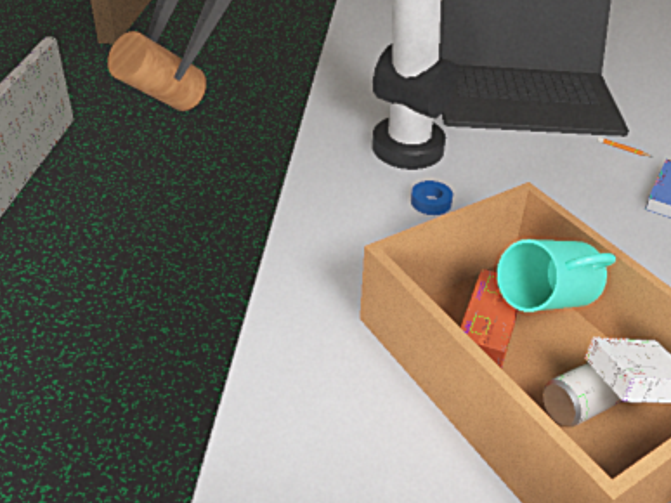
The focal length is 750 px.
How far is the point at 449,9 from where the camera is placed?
56.28 inches

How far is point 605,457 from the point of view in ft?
2.604

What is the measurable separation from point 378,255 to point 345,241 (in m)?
0.207

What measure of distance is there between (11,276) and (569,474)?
1874 mm

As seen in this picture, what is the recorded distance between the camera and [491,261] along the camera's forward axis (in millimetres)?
1010

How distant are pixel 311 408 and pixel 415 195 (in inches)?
15.79

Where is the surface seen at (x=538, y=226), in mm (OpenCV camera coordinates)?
(266, -33, 967)

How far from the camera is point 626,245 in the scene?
1067mm

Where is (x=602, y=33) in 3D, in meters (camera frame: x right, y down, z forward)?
(0.525, -0.427, 1.431)

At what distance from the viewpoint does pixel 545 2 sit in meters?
1.419

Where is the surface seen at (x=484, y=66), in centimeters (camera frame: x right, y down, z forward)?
(29.4, -36.4, 145.5)

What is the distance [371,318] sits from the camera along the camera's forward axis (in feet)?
2.997

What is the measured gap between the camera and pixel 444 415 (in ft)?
2.741

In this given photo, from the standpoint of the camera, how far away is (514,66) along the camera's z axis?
1.455 meters

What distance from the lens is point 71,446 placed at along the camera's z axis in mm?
1761

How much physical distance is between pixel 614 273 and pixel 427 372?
0.257m
